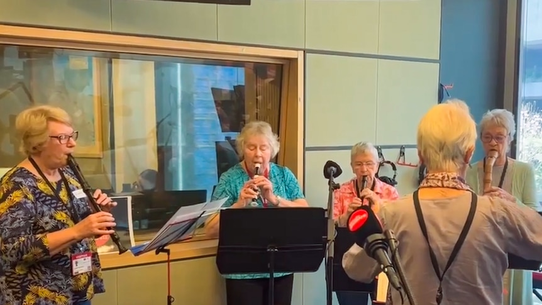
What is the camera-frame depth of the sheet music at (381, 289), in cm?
218.0
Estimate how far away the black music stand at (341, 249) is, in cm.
284.6
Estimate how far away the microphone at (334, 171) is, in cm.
279.7
